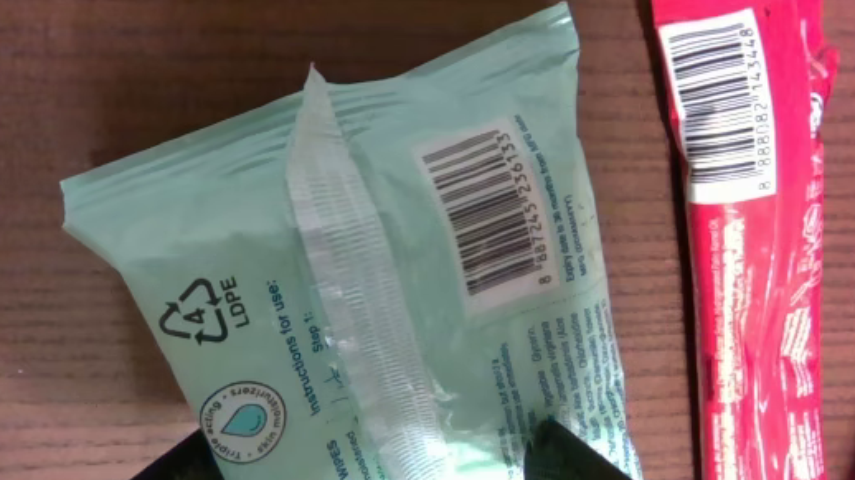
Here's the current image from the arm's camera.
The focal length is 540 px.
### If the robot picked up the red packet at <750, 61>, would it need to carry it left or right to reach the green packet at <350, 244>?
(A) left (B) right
(A)

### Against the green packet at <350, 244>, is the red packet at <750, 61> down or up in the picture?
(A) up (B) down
(A)

